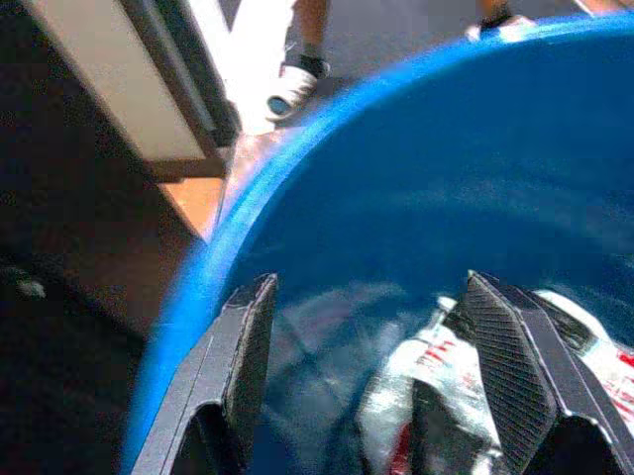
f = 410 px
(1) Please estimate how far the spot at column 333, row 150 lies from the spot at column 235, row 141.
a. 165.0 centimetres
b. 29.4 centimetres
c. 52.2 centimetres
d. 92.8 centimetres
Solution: d
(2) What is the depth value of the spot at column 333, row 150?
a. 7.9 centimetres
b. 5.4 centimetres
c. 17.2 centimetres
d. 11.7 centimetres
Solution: c
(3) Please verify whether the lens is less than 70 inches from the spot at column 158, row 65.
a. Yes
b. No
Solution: a
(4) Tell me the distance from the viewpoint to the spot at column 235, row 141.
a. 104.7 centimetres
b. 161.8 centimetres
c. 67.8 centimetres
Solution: a
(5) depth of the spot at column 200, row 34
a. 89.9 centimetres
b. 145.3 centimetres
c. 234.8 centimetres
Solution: a
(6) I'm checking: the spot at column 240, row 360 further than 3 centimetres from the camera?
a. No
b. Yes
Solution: b
